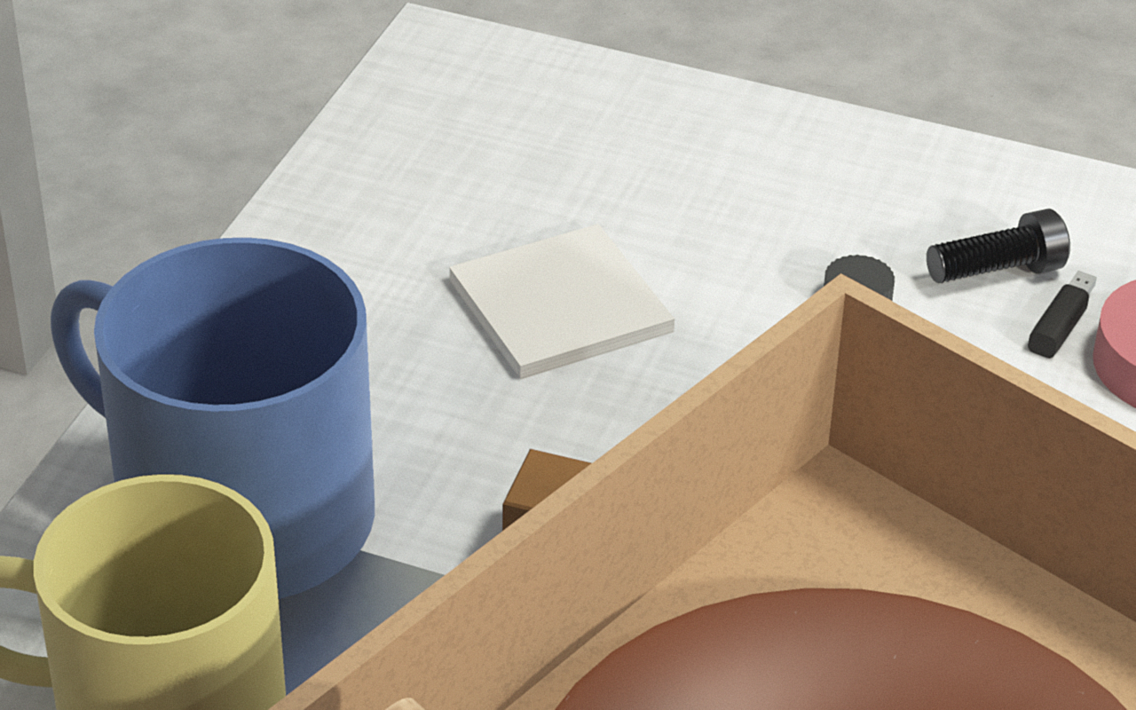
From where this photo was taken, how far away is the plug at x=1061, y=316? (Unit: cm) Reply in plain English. Roughly 99.2 centimetres.
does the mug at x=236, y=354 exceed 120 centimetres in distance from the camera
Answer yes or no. no
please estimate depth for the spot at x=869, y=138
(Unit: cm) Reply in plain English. It's about 109.8 centimetres away.
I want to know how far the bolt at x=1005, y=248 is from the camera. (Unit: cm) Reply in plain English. About 101.4 centimetres.
